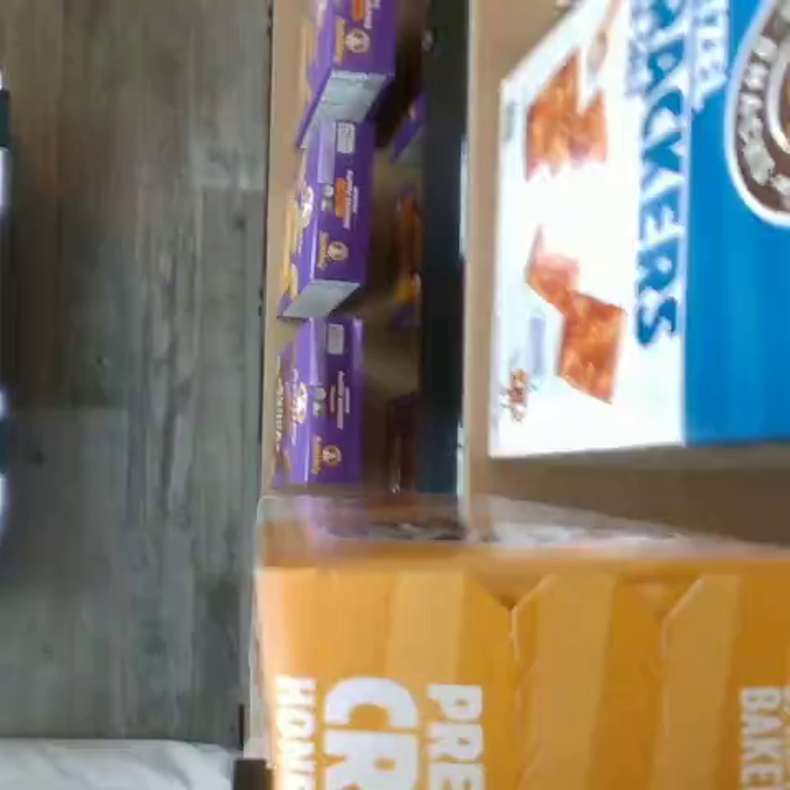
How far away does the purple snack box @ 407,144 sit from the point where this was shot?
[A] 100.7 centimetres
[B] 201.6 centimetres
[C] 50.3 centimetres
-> A
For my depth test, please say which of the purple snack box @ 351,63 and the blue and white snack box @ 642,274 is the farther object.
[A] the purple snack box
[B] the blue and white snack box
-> A
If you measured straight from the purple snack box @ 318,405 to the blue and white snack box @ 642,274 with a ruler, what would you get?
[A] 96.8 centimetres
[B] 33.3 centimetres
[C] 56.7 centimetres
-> C
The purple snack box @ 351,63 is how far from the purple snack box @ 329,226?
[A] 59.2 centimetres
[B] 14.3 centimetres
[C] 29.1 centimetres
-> B
